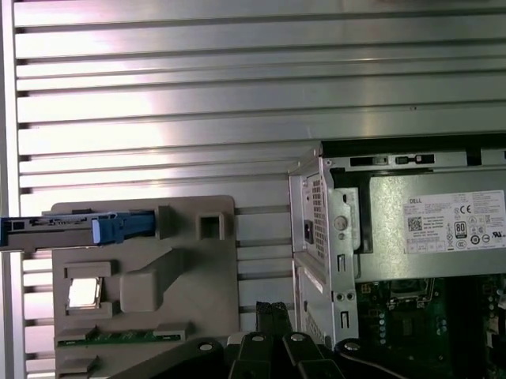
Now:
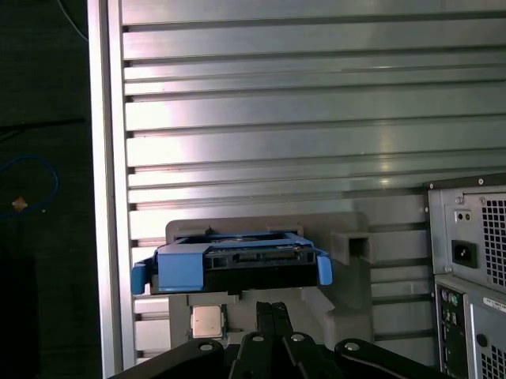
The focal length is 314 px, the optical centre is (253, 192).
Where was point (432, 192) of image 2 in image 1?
[293, 177]
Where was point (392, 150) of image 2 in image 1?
[260, 139]
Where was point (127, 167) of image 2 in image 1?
[19, 155]
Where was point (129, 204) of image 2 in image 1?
[20, 188]
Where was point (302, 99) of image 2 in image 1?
[177, 93]
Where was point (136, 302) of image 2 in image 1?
[25, 276]
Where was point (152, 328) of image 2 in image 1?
[39, 300]
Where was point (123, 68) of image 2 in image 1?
[16, 66]
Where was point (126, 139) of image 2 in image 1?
[18, 130]
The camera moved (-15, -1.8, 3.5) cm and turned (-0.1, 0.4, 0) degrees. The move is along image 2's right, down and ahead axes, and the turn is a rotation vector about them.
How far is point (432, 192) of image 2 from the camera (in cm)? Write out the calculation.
Same point in image 1: (293, 177)
Lens distortion: small
Without the rotation = (293, 177) rotated by (0.1, -0.4, 0) degrees = (291, 176)
Parallax in x = 291 - 432 = -141 px
Pixels from centre = 291 - 253 = 38 px
Depth = (focal length × move right - pixels from centre × move ahead) / parallax = (314 × (-15) - 38 × 3.5) / (-141) = (-4710 - 133) / (-141) = -4843 / (-141) = 34.3 cm
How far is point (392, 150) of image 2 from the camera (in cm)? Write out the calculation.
Same point in image 1: (260, 139)
Lens distortion: small
Without the rotation = (260, 139) rotated by (0.1, -0.4, 0) degrees = (258, 138)
Parallax in x = 258 - 392 = -134 px
Pixels from centre = 258 - 253 = 5 px
Depth = (focal length × move right - pixels from centre × move ahead) / parallax = (314 × (-15) - 5 × 3.5) / (-134) = (-4710 - 17.5) / (-134) = -4727.5 / (-134) = 35.3 cm
